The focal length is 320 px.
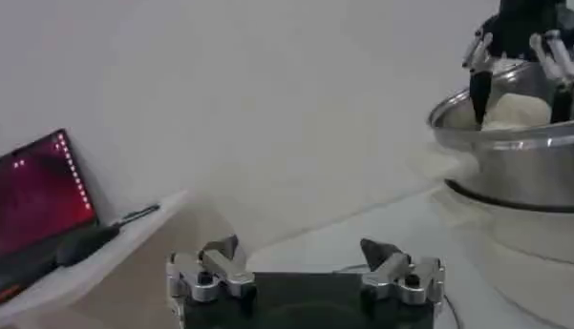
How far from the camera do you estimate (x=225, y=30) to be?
658mm

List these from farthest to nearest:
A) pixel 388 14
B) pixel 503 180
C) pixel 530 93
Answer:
pixel 388 14 → pixel 530 93 → pixel 503 180

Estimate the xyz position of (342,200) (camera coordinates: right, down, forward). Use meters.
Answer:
(0.128, 0.084, 0.733)

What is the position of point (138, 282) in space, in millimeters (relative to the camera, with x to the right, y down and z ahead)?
(-421, 334, 880)

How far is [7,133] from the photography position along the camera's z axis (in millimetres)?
790

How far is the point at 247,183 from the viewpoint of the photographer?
752 millimetres

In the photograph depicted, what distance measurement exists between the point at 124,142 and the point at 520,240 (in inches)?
30.76

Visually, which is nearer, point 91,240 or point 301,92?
point 91,240

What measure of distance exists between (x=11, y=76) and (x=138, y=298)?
65.7 centimetres

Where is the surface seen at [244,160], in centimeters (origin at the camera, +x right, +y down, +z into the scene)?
(-9.8, -0.9, 73.6)

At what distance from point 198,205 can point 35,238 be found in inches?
16.74

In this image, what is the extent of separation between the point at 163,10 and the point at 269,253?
1.931 feet

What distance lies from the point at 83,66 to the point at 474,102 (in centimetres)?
79.0

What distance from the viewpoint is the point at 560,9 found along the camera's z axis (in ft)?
0.896

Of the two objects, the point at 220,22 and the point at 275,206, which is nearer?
the point at 220,22

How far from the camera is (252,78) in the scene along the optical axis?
0.680 metres

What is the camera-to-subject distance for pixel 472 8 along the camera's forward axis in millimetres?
581

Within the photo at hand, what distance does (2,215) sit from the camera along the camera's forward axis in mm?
800

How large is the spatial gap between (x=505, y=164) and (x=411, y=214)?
1.249ft

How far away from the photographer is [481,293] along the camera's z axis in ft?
1.298

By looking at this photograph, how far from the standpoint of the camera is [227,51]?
67.0 centimetres

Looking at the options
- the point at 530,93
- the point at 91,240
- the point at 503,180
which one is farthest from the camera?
the point at 91,240

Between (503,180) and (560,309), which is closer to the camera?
(503,180)
